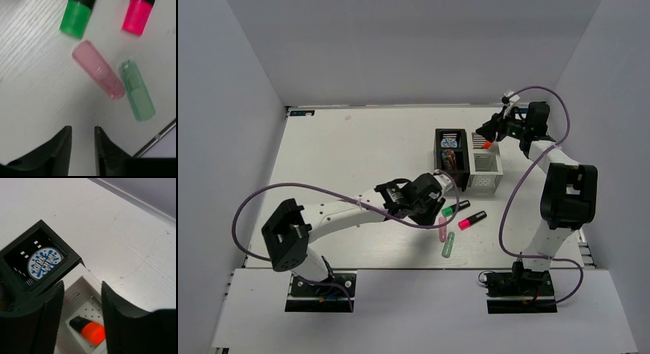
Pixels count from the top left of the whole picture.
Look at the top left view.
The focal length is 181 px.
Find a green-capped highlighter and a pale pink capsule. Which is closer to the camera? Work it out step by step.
Green-capped highlighter: at (76, 19), depth ~ 19.4 cm
Pale pink capsule: at (99, 75), depth ~ 22.0 cm
Comparison: 19.4 < 22.0
Closer: green-capped highlighter
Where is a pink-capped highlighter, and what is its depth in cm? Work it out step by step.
Location: (138, 17)
Edge pixels: (127, 10), (148, 17)
Size in pixels = sqrt((148 - 127)**2 + (17 - 10)**2) = 22 px
True size ~ 2.5 cm
Distance = focal length * true size / size in pixels = 181 * 2.5 / 22 = 20.6 cm
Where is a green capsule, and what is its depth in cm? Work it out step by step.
Location: (137, 90)
Edge pixels: (125, 61), (147, 120)
Size in pixels = sqrt((147 - 125)**2 + (120 - 61)**2) = 63 px
True size ~ 8.5 cm
Distance = focal length * true size / size in pixels = 181 * 8.5 / 63 = 24.4 cm
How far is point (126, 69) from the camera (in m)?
0.23
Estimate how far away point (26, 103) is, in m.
0.23
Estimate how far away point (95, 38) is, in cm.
21.7
